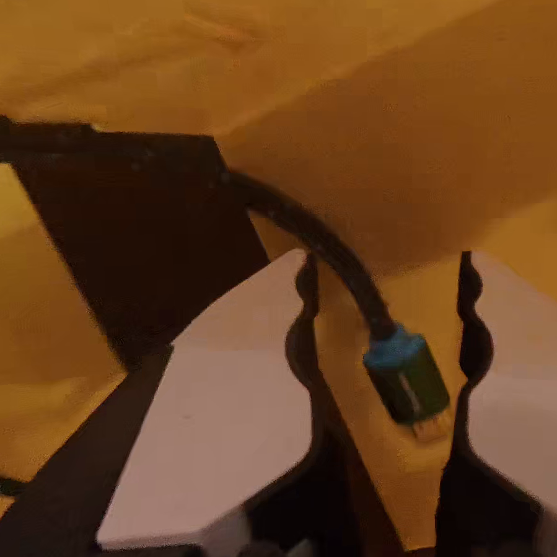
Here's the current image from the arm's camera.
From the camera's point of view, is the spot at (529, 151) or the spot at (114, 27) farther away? I'd go with the spot at (529, 151).
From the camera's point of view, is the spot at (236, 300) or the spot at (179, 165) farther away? I'd go with the spot at (179, 165).
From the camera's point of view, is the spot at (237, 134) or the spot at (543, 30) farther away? I'd go with the spot at (237, 134).
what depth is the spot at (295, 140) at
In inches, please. The spot at (295, 140) sits about 6.6 inches away.
